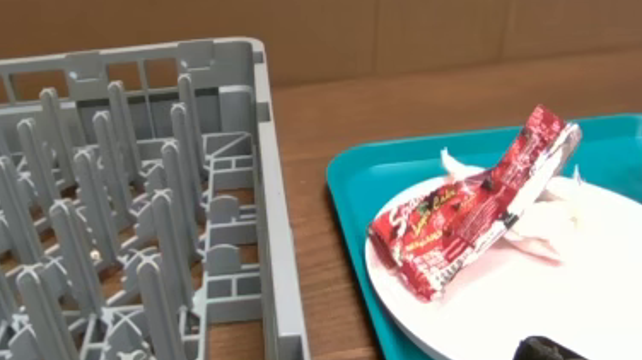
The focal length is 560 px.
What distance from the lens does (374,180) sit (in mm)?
443

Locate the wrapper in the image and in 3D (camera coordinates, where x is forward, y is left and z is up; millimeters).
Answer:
(477,202), at (339, -89, -13)

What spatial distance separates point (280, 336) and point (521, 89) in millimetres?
484

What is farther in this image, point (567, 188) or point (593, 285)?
point (567, 188)

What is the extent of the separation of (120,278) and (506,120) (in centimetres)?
37.3

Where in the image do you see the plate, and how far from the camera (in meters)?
[588, 299], 0.329 meters

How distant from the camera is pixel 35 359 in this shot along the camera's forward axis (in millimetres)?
283

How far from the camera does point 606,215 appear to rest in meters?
0.377

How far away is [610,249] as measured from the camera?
1.191 ft

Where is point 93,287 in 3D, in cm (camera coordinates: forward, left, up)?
(29.6, 12.7, -6.0)

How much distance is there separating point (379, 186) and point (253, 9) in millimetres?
251

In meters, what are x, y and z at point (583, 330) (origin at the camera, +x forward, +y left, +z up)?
(0.311, -0.135, -0.078)

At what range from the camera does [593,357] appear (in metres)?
0.296

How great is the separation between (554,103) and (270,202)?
409mm

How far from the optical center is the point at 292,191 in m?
0.440

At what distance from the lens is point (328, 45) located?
60.3 centimetres

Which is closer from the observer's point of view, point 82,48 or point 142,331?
point 142,331

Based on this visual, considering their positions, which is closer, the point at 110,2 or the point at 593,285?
the point at 593,285

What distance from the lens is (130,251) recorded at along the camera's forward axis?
0.363 metres
